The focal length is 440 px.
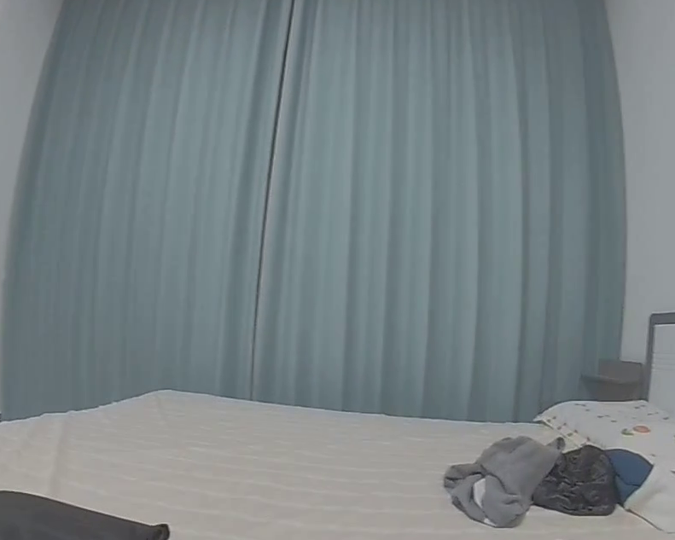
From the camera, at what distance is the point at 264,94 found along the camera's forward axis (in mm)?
2177

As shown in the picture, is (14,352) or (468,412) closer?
(468,412)

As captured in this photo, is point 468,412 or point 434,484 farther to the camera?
point 468,412

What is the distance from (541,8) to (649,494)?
2.37 metres

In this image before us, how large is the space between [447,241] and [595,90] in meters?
1.11

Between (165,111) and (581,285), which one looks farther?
(165,111)

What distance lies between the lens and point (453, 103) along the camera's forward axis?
2.04 m

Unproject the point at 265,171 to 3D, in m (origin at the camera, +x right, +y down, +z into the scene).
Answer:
(-0.340, -0.476, 2.109)

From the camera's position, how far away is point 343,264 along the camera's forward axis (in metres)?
1.99

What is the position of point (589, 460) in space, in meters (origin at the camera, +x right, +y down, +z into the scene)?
(0.494, 0.355, 0.736)

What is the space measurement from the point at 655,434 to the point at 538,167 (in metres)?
1.35

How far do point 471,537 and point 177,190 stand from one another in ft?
6.70

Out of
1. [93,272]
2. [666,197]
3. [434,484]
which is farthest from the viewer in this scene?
[93,272]

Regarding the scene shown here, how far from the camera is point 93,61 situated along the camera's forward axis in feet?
7.85

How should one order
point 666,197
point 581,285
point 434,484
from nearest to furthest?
point 434,484 → point 666,197 → point 581,285

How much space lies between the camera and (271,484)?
0.77m

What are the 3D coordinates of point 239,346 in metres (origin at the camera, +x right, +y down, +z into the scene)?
(-0.455, 0.349, 1.995)

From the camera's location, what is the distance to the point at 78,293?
85.11 inches

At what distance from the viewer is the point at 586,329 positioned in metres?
1.84

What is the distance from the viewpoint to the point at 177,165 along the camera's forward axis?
2.18m

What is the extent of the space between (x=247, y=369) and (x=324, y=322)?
422 mm

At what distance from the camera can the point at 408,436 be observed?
4.113ft

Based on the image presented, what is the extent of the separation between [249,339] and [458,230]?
1.07m
